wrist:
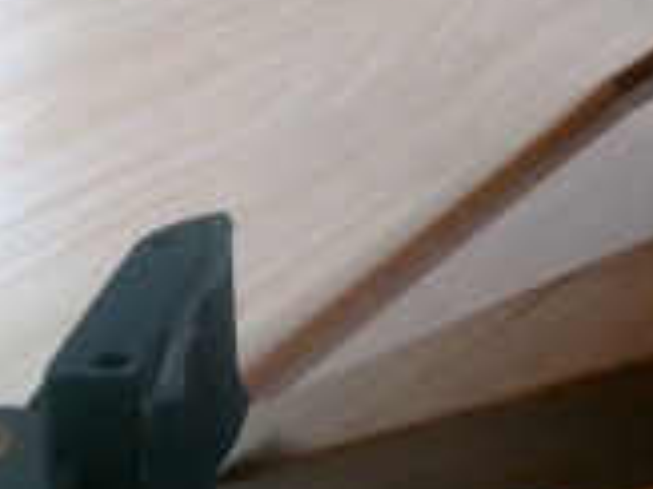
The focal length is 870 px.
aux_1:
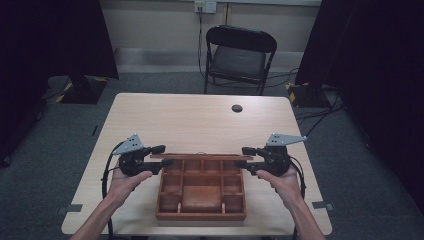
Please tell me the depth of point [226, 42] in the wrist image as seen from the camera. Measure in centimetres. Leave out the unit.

43.4

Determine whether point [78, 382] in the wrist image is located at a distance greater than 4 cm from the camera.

Yes

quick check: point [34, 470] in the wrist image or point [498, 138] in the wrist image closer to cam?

point [34, 470] in the wrist image

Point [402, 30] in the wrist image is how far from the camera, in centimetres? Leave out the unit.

46.9

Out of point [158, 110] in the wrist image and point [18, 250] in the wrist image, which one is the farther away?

point [158, 110] in the wrist image

